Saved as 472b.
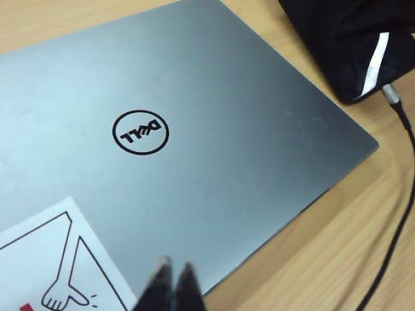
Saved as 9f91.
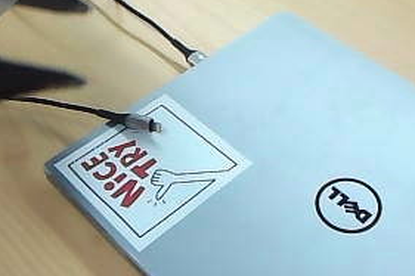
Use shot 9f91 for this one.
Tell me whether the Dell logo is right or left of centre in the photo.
Right

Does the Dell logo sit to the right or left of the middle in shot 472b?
Left

